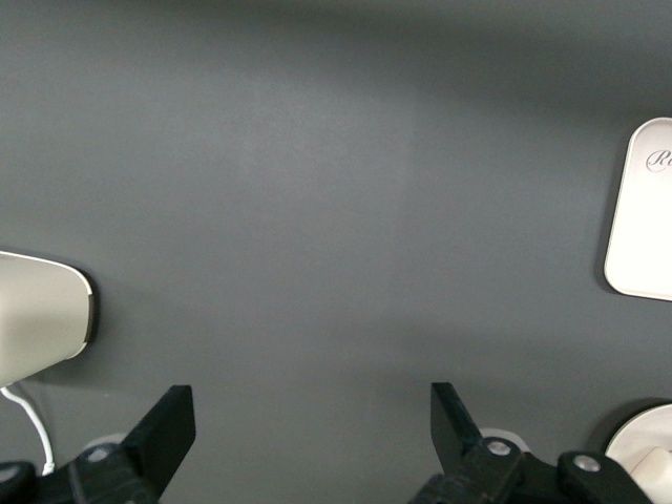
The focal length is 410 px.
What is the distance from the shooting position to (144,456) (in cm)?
11.5

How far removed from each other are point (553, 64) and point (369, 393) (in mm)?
483

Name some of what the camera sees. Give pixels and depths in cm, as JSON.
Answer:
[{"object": "tray", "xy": [641, 210], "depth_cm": 50.5}]

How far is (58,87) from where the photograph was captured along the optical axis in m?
0.54

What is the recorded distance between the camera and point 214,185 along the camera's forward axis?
54.1cm

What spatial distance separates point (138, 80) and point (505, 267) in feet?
1.78

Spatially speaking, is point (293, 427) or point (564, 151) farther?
point (293, 427)

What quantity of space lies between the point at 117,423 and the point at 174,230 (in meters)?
0.30

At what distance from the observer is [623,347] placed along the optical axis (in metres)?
0.53

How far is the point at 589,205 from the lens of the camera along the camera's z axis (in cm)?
51.1

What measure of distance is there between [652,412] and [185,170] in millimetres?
692

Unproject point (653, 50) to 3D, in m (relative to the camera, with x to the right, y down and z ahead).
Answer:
(0.380, -0.248, 0.489)

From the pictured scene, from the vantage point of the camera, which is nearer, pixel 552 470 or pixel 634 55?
pixel 552 470

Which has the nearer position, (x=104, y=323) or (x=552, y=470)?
(x=552, y=470)

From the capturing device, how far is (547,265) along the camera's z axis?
522 millimetres

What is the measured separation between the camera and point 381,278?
538mm

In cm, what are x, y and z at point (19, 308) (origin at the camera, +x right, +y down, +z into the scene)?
(-35.1, 5.7, 44.2)

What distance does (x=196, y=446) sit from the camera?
0.58m
